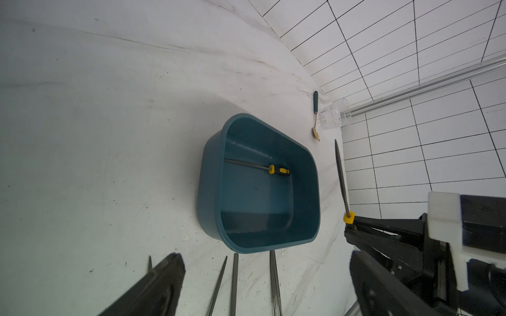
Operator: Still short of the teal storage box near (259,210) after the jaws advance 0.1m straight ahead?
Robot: yep
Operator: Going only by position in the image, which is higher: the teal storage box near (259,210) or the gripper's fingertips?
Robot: the teal storage box near (259,210)
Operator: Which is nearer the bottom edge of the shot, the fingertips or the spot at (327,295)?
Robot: the spot at (327,295)
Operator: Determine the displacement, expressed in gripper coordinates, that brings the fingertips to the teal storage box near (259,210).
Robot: 0.002m to the left, 0.134m down, 0.184m forward
